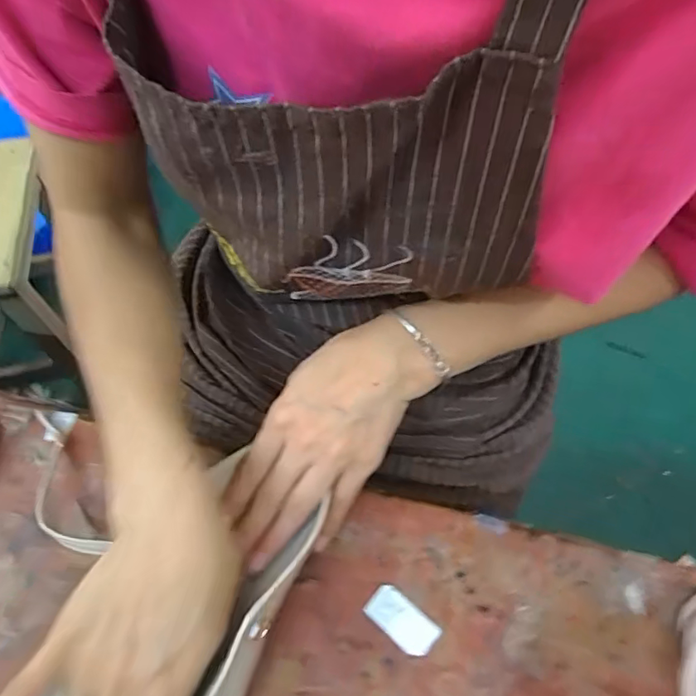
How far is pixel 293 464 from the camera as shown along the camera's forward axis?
311 millimetres

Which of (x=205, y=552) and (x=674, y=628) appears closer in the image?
(x=205, y=552)

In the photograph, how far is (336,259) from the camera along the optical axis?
10.85 inches

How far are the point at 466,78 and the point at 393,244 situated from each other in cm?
8.6

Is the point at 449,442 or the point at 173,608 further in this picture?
the point at 449,442

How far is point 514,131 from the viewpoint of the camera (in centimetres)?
19.8

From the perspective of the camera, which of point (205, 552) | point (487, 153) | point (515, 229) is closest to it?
point (487, 153)

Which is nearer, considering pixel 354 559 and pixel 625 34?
pixel 625 34

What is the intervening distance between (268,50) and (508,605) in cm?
31.5

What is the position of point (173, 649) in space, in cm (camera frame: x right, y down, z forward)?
(-8.5, 14.6, 25.0)

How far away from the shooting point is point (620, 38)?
172 mm

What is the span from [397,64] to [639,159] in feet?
0.33

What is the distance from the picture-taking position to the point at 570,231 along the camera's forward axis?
23.5 centimetres

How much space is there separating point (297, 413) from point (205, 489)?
67mm

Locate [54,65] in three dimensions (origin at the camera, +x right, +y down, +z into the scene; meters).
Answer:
(-0.144, -0.139, 0.253)

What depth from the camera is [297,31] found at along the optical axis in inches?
7.70

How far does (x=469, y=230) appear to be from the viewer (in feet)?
0.79

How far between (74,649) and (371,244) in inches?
9.74

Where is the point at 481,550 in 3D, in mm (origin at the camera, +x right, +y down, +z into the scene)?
(83, 126, 322)

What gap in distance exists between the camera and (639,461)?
1.07 meters

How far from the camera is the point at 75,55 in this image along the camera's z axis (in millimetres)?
249

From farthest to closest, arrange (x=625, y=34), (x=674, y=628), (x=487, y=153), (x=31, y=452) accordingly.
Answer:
1. (x=31, y=452)
2. (x=674, y=628)
3. (x=487, y=153)
4. (x=625, y=34)

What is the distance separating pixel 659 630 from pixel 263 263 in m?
0.31
